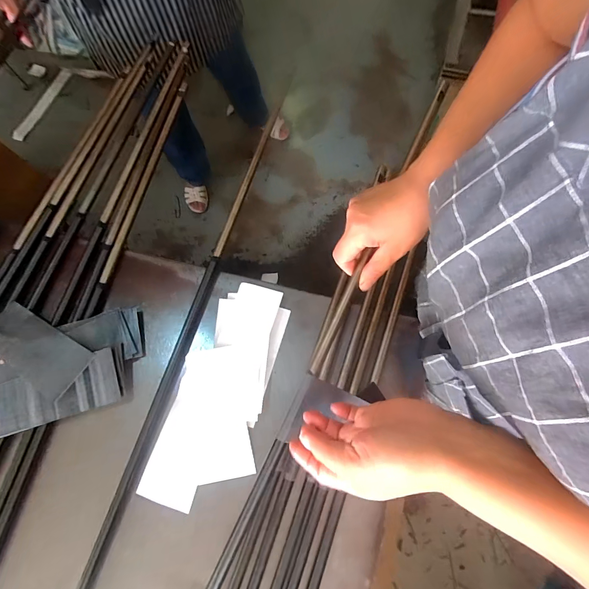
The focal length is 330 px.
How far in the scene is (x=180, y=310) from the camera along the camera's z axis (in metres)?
0.476

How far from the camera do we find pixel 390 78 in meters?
1.454

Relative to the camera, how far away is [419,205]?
0.312 m

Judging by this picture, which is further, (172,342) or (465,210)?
(172,342)

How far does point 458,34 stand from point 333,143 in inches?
28.93

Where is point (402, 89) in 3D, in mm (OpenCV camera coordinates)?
(473, -892, 1469)

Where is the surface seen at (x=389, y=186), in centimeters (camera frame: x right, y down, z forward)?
(9.6, -10.9, 33.9)

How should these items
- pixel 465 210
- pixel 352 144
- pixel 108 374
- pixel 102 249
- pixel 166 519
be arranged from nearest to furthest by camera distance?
pixel 465 210
pixel 166 519
pixel 108 374
pixel 102 249
pixel 352 144

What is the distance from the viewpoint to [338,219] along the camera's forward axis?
4.522ft

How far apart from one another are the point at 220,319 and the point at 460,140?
344mm

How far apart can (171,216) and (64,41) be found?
0.821m

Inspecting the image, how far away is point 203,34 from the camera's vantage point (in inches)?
37.24

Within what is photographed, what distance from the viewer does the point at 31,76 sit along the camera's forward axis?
4.838ft

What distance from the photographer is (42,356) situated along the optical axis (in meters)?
0.441

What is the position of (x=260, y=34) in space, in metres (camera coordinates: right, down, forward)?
(-0.155, -1.211, 1.608)

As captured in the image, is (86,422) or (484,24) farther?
(484,24)

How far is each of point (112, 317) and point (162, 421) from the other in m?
0.156

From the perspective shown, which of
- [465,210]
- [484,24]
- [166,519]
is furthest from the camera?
[484,24]

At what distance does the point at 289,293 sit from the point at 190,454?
241 mm

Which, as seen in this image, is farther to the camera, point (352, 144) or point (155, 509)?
point (352, 144)

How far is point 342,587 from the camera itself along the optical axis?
36.5cm

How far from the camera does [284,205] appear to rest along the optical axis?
55.06 inches

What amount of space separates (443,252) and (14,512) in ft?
1.851
